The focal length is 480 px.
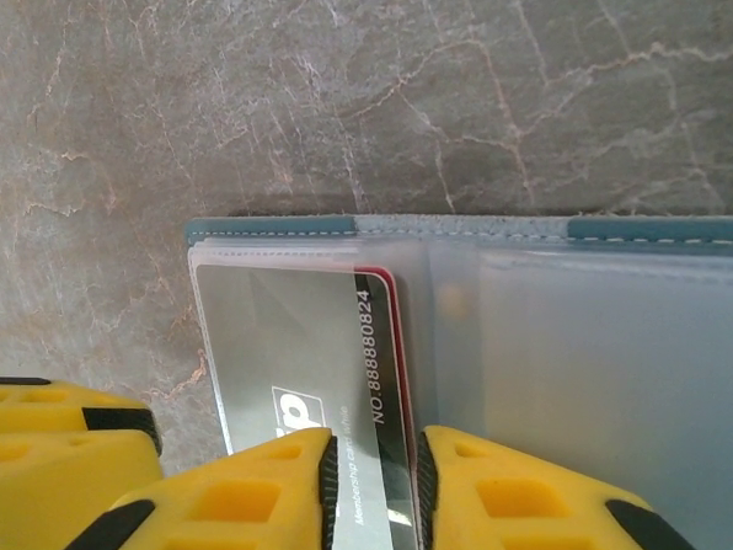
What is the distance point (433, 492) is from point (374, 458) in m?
0.02

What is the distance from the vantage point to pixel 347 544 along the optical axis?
110mm

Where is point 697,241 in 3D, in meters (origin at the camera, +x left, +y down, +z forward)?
(-0.044, -0.004, 0.062)

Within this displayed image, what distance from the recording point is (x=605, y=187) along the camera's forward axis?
0.225 ft

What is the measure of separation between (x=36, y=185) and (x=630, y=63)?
9.50 inches

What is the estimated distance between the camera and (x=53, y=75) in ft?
0.58

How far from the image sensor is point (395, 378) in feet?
0.29

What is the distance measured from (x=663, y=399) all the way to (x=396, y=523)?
5.9 cm

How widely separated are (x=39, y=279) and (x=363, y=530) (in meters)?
0.23

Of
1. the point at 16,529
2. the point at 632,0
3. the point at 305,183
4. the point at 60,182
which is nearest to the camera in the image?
the point at 632,0

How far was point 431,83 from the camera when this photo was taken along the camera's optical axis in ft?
0.27

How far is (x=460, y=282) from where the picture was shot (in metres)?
0.08

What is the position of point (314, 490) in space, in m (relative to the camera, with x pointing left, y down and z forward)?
(0.007, 0.030, 0.068)

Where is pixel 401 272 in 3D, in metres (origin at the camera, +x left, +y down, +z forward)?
(-0.006, 0.000, 0.084)

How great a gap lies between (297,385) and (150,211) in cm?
8.7

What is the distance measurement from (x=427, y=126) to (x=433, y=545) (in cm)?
7.0

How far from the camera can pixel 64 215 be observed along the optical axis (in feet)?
0.68

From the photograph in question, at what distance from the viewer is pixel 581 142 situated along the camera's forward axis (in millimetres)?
69

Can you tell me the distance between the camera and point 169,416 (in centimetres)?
18.9

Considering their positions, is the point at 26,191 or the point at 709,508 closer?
the point at 709,508

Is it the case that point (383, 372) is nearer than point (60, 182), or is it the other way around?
point (383, 372)

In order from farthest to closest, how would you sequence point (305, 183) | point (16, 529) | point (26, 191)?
1. point (26, 191)
2. point (305, 183)
3. point (16, 529)

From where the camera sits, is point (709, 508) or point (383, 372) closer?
point (709, 508)
